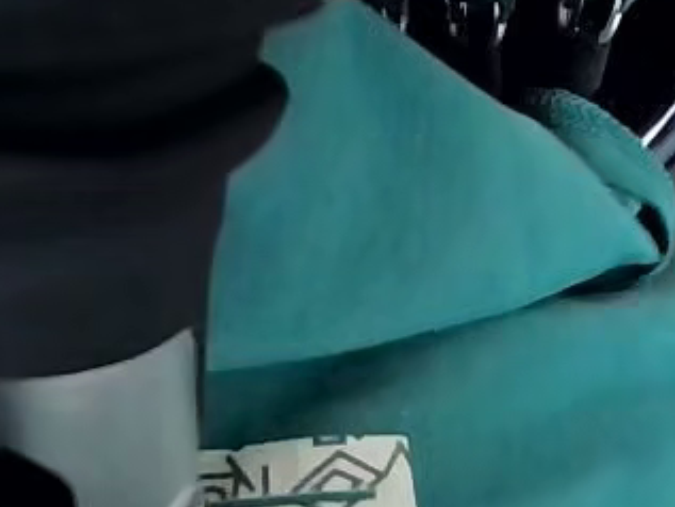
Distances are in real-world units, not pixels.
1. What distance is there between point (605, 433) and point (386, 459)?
3.7 centimeters.
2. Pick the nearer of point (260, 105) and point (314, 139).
Point (260, 105).
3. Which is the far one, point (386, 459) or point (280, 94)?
Point (386, 459).
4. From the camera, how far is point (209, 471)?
10.5 centimeters.
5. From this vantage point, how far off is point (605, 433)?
10.8 centimeters.
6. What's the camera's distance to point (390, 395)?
10.7 centimeters.
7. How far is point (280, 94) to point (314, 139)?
3.0 centimeters.
